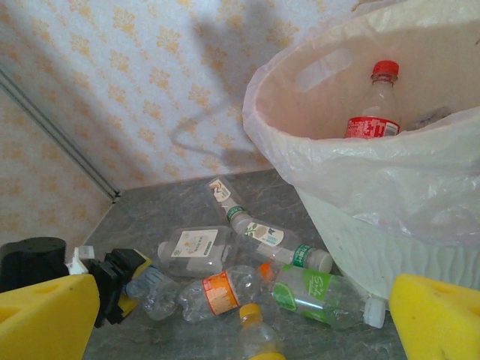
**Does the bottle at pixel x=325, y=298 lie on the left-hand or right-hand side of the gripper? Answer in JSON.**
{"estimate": "right"}

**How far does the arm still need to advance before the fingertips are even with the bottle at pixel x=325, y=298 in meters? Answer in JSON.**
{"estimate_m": 0.198}

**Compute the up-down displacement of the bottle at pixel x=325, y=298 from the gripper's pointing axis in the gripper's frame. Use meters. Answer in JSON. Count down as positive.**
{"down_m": 0.228}

